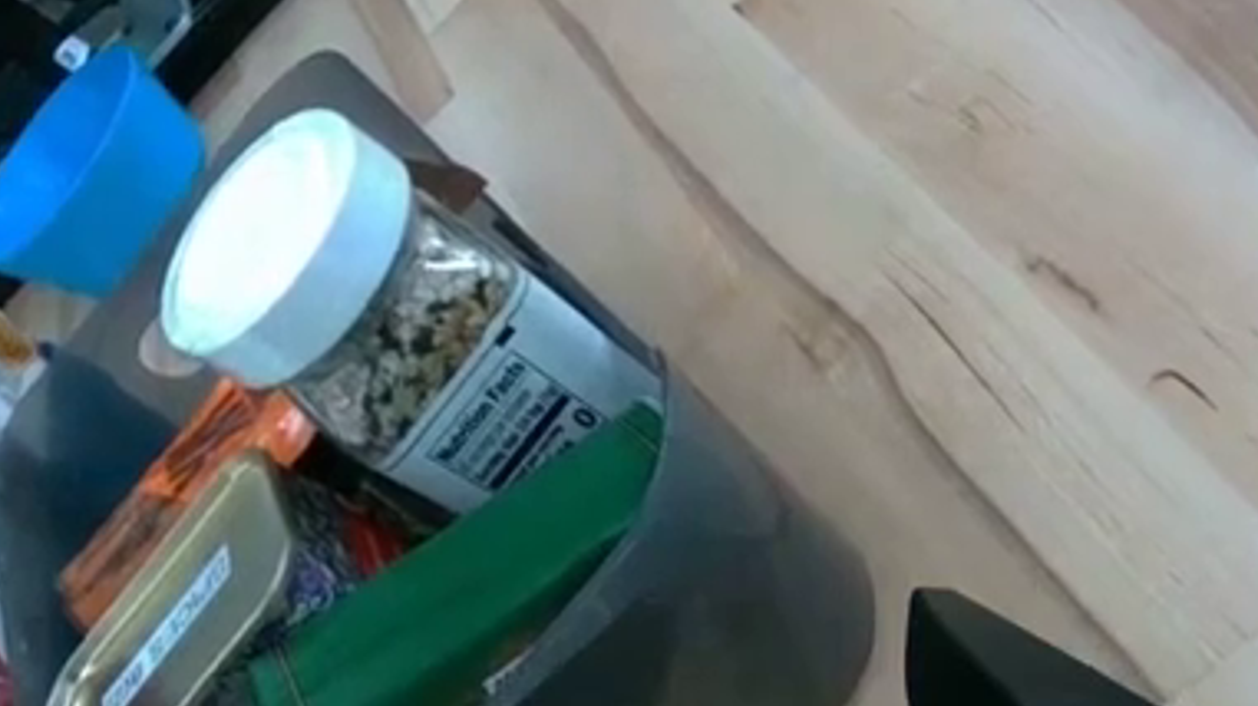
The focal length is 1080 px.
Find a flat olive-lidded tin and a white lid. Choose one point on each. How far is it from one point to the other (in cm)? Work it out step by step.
Flat olive-lidded tin: at (163, 658), depth ≈ 18.1 cm
White lid: at (338, 298), depth ≈ 16.1 cm
Gap in the image plane ≈ 6.8 cm
Depth gap = 18.1 - 16.1 = 2.0 cm
Straight-line distance = √(gap in the image plane² + depth gap²) = √(6.8² + 2.0²) = 7.1 cm
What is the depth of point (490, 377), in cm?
18.0
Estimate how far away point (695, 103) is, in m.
0.305
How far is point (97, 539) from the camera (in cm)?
23.5
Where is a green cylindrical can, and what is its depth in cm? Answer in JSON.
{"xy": [457, 625], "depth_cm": 15.4}
